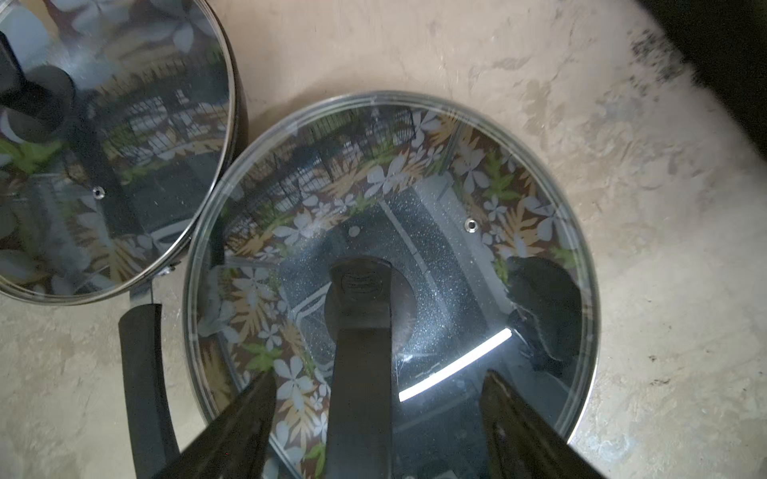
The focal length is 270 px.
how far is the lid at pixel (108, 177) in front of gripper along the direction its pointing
Approx. 7.0 inches.
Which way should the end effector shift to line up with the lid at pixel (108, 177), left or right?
Left.
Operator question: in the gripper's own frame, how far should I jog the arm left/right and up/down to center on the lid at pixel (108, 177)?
Left by 9.7 inches and up by 0.9 inches.
